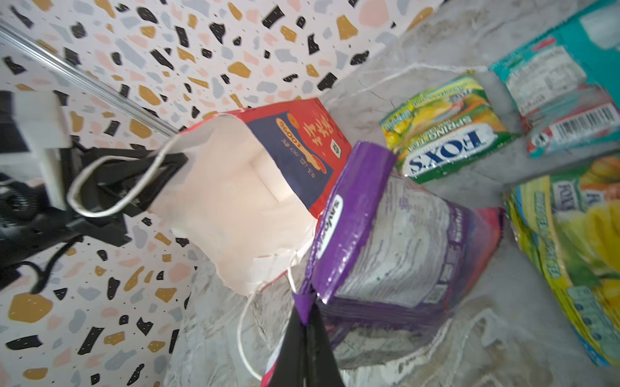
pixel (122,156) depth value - 22 centimetres
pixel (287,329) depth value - 8 centimetres
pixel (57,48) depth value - 58 centimetres
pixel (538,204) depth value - 18 centimetres
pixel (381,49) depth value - 49 centimetres
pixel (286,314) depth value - 36 centimetres
